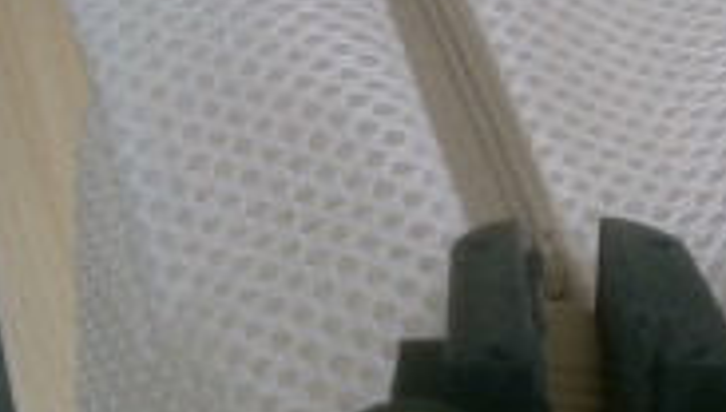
Question: Depth reading at the beige zipper at [438, 73]? Round it.
Answer: 12 cm

Question: Compare the depth of point [652, 338] and point [275, 354]. Which is farther?
Answer: Point [275, 354]

Question: Say the depth of point [466, 299]. Round it.
Answer: 8 cm

